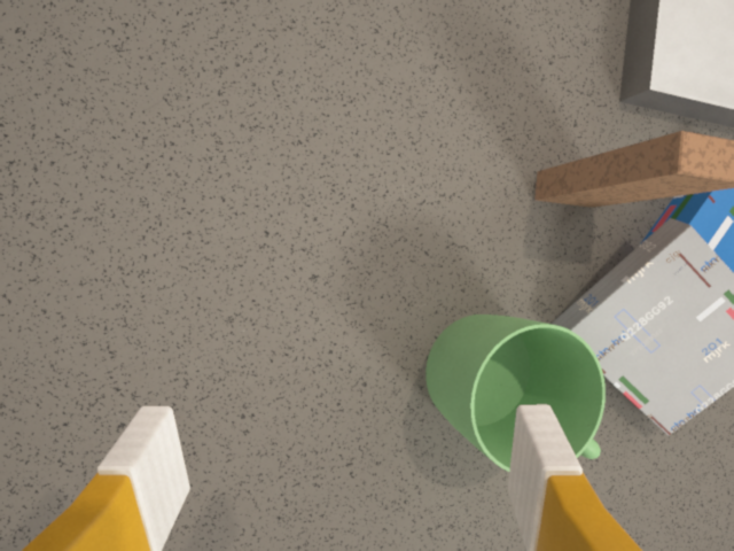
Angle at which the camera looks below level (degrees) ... 75
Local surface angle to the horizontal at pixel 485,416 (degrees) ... 0
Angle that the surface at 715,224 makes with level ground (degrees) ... 0
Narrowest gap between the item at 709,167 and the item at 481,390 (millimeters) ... 81
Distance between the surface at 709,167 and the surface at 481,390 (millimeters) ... 179
